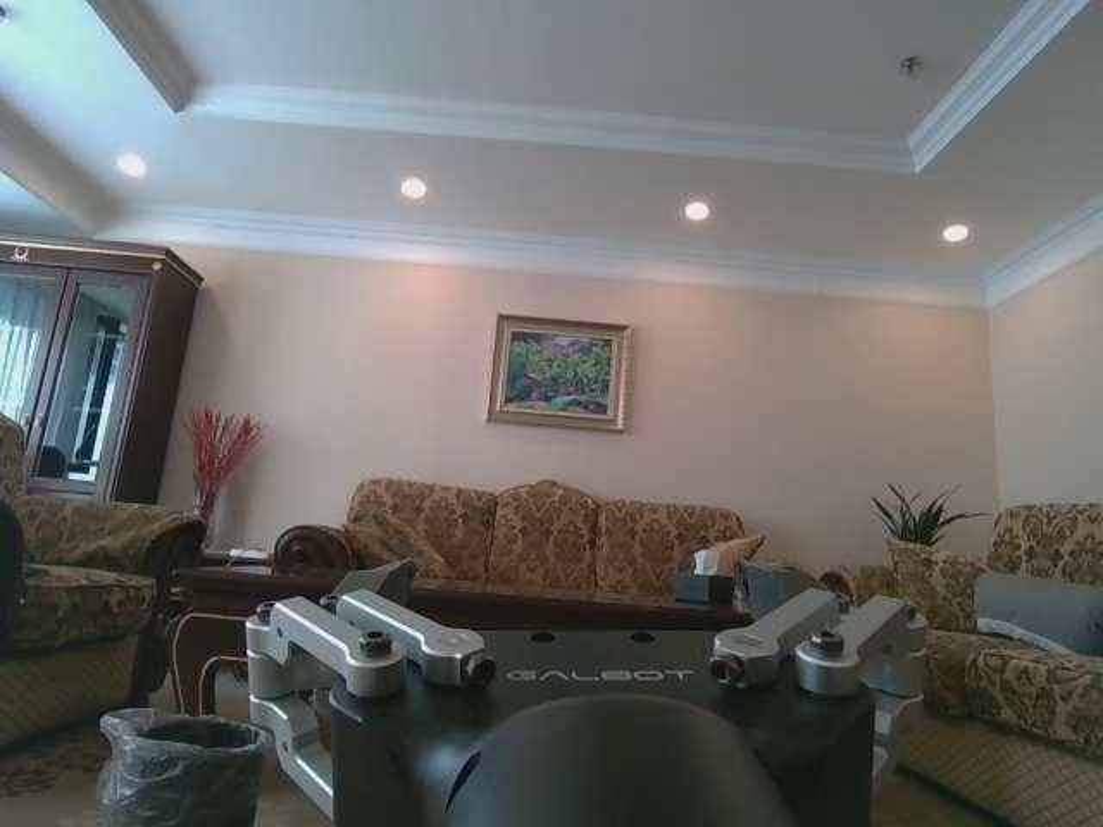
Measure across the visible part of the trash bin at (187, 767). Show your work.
Real size ≈ 24.0 cm
Edges: (105, 767), (264, 767)
Apparent size = 264 - 105 = 159 px
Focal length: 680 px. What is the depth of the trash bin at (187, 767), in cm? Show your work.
Depth = focal length · real size / apparent size = 680 · 24.0 / 159 = 102.6 cm
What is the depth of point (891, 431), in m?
3.875
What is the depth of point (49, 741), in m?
1.811
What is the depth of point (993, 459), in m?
3.857
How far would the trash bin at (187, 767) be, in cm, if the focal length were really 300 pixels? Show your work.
Depth = focal length · real size / apparent size = 300 · 24.0 / 159 = 45.3 cm
